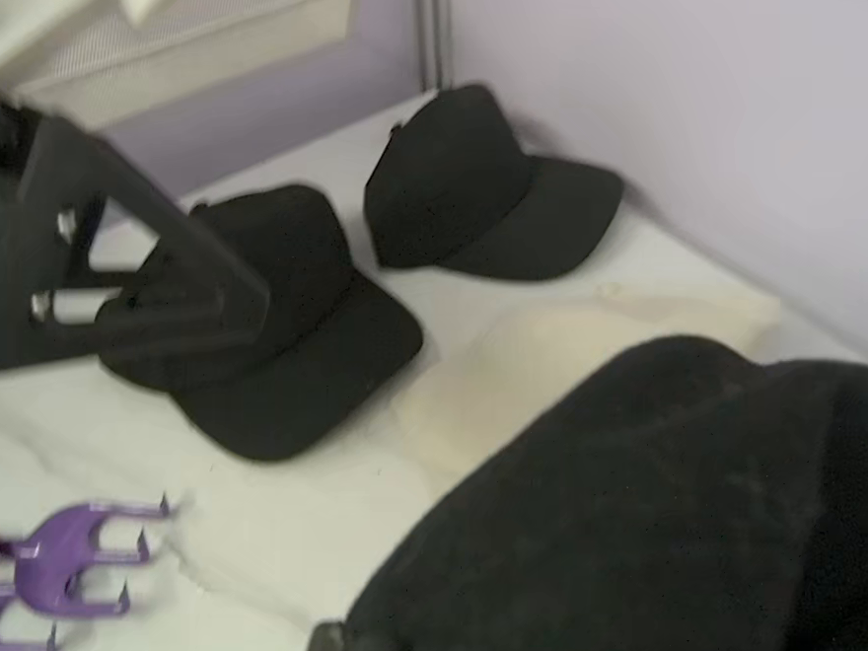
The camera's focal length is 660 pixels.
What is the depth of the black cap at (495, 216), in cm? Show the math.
Actual span ≈ 18.4 cm
Opposite edges: (388, 145), (572, 268)
Span in pixels = sqrt((572 - 388)^2 + (268 - 145)^2) = 221 px
Distance = focal length * actual span / span in pixels = 660 * 18.4 / 221 = 55.0 cm
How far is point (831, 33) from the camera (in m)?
0.41
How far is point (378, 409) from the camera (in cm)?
46.9
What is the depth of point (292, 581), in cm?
38.5
